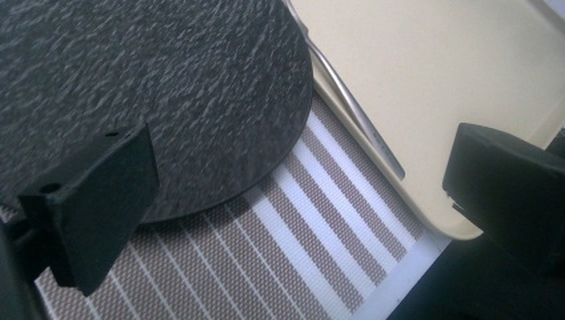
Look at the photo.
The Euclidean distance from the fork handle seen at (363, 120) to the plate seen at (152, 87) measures 14.5 cm.
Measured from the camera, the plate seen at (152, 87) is 17.2 cm away.
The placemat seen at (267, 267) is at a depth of 16.1 cm.
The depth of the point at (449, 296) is 18.8 cm.
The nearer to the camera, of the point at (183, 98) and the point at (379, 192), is the point at (183, 98).
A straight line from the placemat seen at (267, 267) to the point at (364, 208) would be 7.7 cm long.
